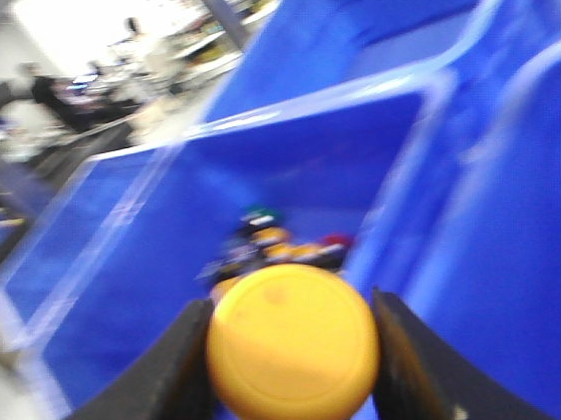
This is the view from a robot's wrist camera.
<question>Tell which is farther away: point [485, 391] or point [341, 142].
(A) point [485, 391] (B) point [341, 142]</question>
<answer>B</answer>
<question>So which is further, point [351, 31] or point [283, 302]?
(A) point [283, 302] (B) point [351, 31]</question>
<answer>B</answer>
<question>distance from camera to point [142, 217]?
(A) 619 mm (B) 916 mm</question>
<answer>A</answer>
